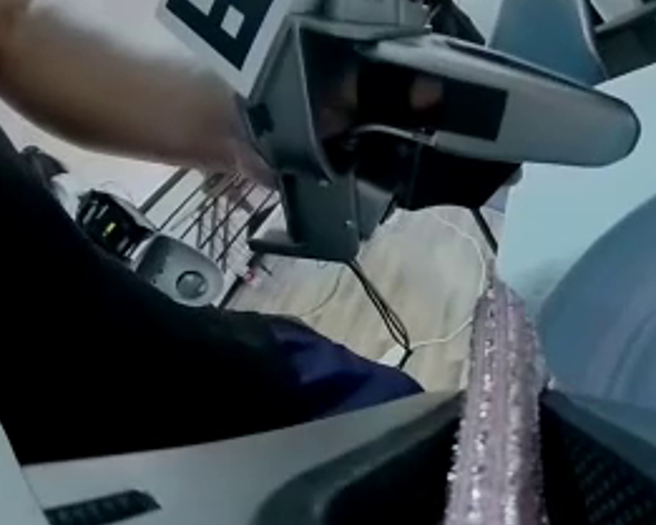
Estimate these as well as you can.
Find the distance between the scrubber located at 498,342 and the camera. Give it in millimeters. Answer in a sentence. The scrubber located at 498,342 has a depth from the camera of 100 millimeters.
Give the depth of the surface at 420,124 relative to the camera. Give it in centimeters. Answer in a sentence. The camera is separated from the surface at 420,124 by 12.7 centimeters.
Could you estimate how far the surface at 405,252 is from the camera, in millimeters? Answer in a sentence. The estimated depth of the surface at 405,252 from the camera is 1975 millimeters.
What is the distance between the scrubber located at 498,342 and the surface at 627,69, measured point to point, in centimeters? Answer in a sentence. Taking depth into account, the scrubber located at 498,342 and the surface at 627,69 are 105.0 centimeters apart.
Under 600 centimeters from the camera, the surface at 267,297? Yes
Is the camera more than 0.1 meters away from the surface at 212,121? Yes
